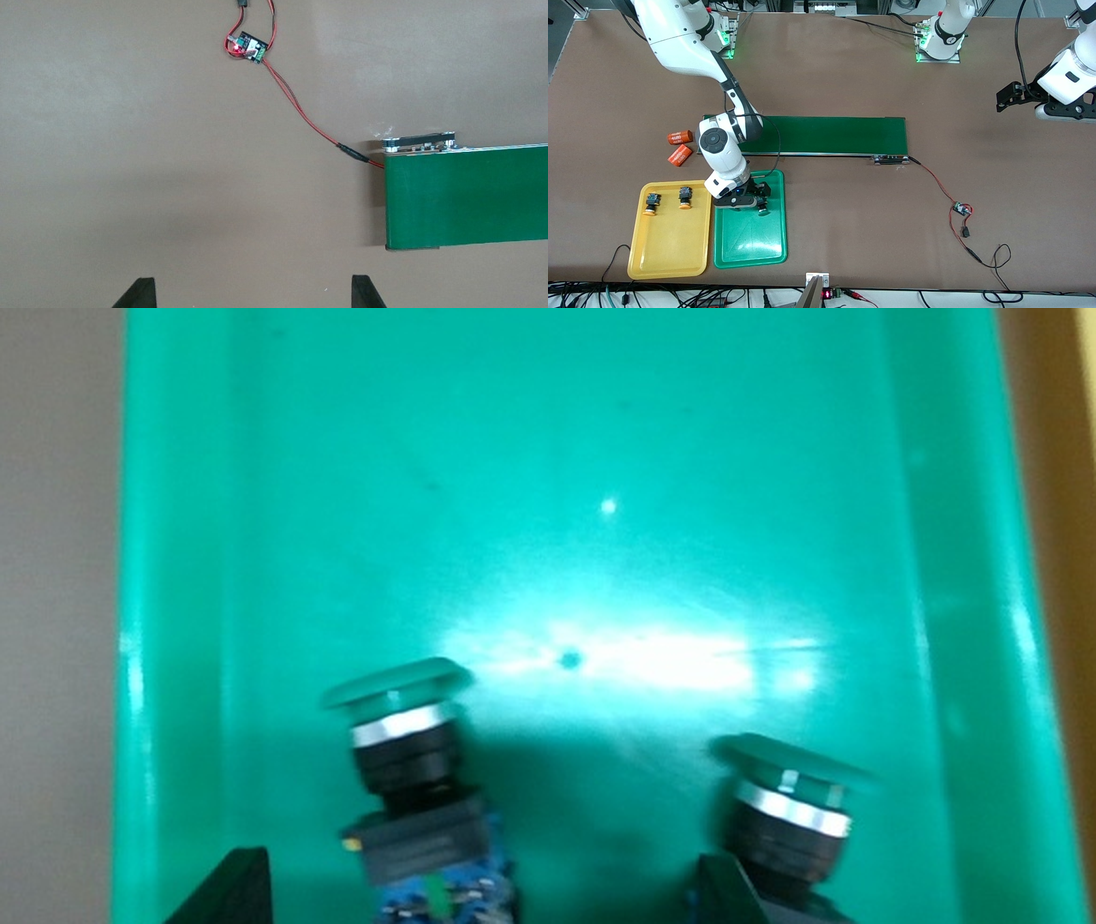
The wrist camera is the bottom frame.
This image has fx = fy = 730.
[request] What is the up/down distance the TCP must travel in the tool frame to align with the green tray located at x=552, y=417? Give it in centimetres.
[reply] 11.1 cm up
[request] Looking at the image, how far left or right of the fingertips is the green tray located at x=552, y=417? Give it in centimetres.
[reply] 1.6 cm to the right
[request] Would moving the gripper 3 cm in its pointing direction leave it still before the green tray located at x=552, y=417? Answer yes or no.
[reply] Yes
